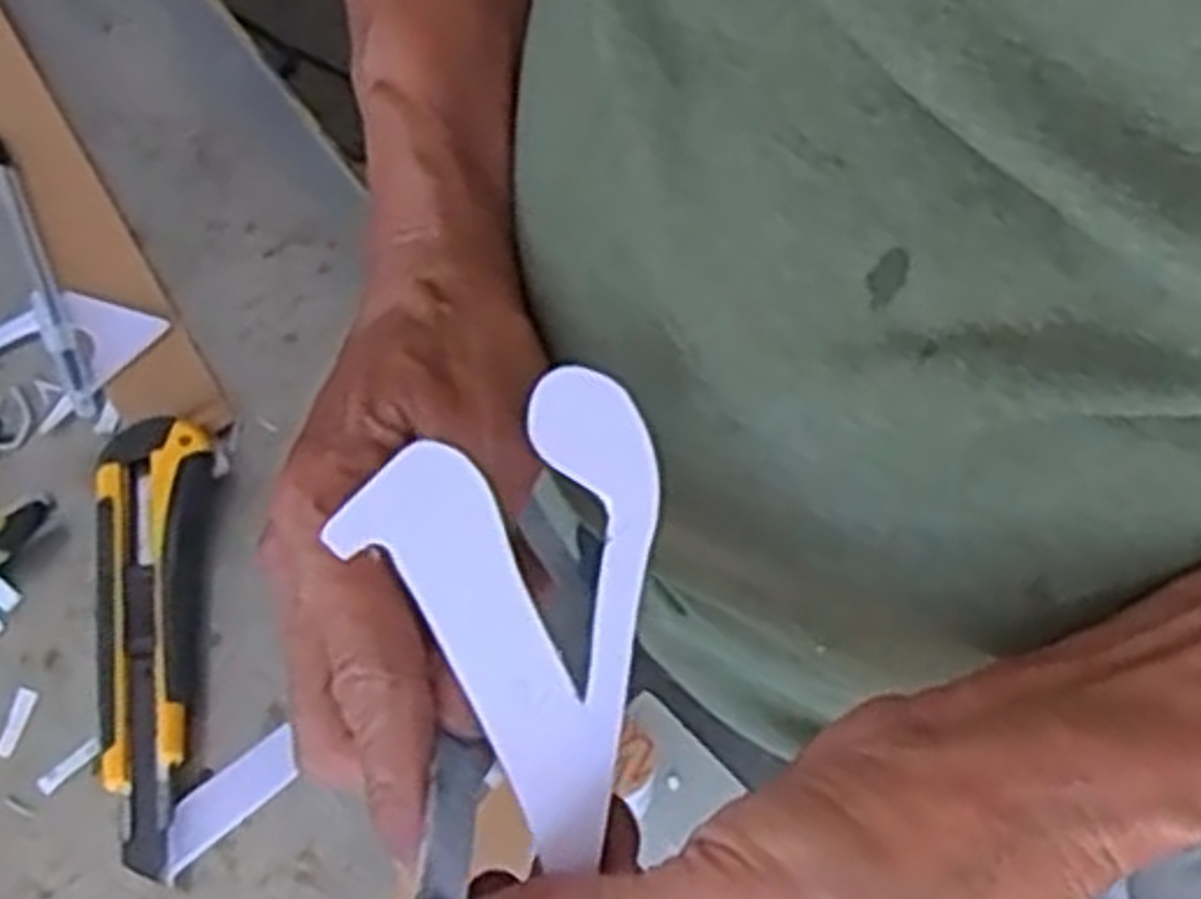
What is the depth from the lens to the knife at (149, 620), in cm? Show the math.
Edges: (155, 418), (155, 882)
True size across the view: about 16.9 cm
Size in the image = 882 - 418 = 464 px
Focal length: about 1400 px
Depth = focal length * true size / size in the image = 1400 * 16.9 / 464 = 51.0 cm
